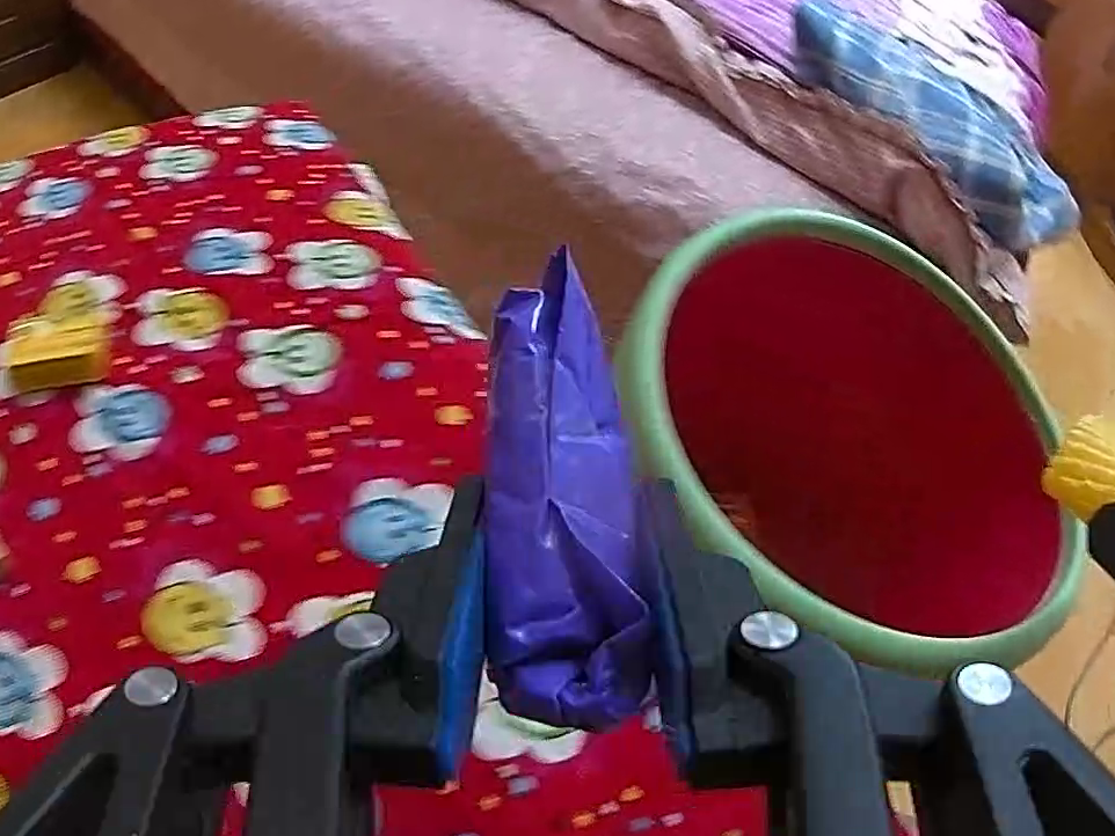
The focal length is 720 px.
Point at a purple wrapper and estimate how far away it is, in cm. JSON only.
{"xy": [574, 580], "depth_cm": 9.3}
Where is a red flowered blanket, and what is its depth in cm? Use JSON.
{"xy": [278, 434], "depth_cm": 23.9}
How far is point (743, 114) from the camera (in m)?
0.690
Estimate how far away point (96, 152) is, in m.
0.328
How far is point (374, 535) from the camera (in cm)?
21.8
